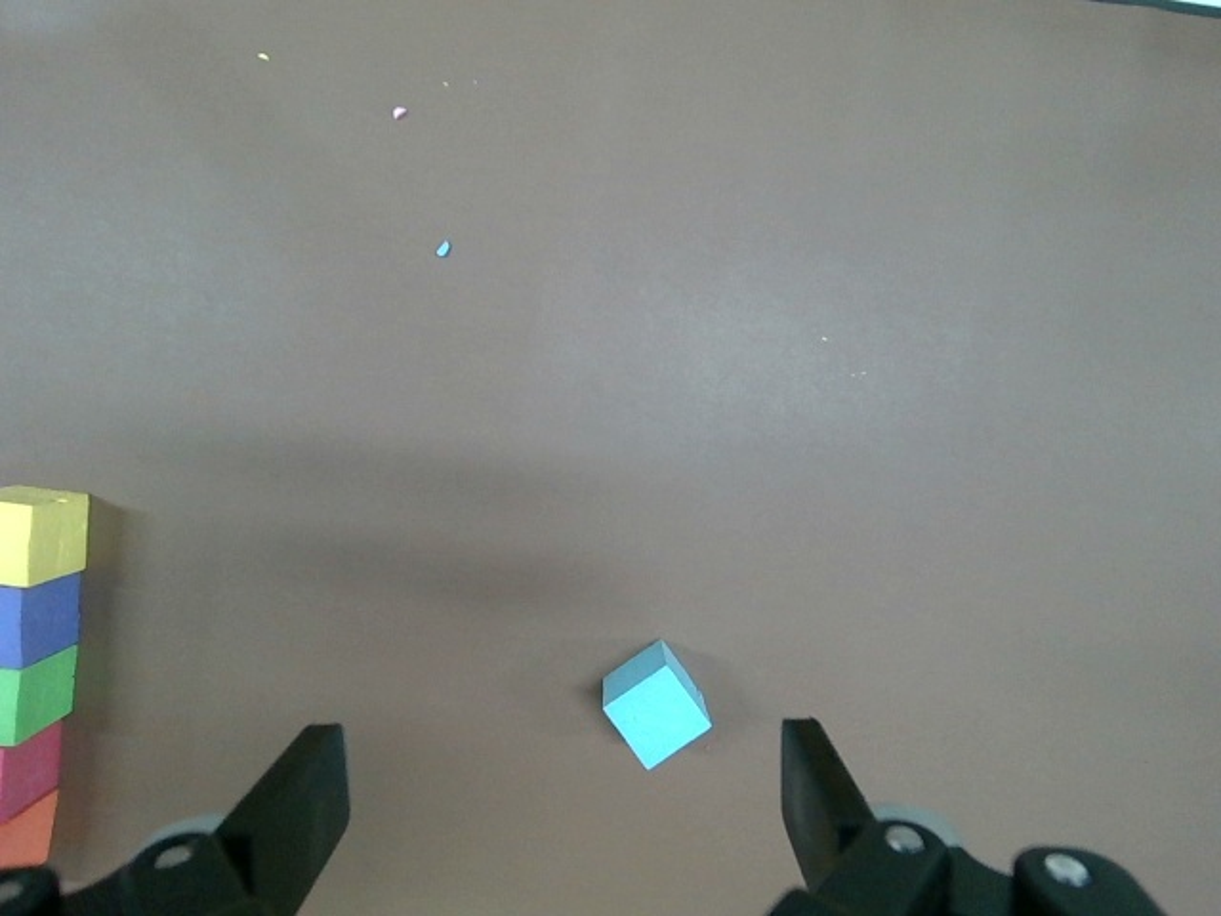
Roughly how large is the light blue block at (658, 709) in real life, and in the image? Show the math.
Actual size ≈ 7.3 cm
Edges: (626, 664), (683, 745)
Size in the image = √((683 − 626)² + (745 − 664)²) = 99 px
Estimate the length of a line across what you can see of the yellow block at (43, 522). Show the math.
Actual size ≈ 7.1 cm
Edges: (43, 489), (43, 581)
Size in the image = 581 − 489 = 92 px
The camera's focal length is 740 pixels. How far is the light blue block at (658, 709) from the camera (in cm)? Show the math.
Depth = focal length × actual size ÷ size in the image = 740 × 7.3 ÷ 99 = 54.6 cm
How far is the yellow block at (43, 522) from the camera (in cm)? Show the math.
Depth = focal length × actual size ÷ size in the image = 740 × 7.1 ÷ 92 = 57.1 cm
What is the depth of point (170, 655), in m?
0.602
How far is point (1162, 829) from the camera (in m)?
0.602
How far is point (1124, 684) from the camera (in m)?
0.593
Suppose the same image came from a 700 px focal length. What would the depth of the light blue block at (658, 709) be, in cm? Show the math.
Depth = focal length × actual size ÷ size in the image = 700 × 7.3 ÷ 99 = 51.6 cm
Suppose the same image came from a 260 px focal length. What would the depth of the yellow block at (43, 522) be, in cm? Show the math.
Depth = focal length × actual size ÷ size in the image = 260 × 7.1 ÷ 92 = 20.1 cm
